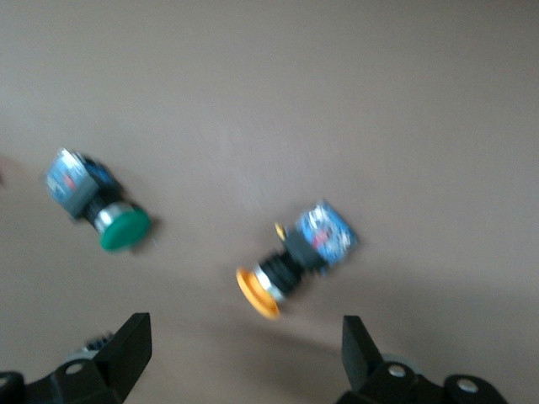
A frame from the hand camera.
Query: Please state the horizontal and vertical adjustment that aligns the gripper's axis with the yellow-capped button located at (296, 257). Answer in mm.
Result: It's 27mm right and 21mm up in the gripper's frame.
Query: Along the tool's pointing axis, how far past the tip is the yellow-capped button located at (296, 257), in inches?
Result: 1.7in in the pointing direction.
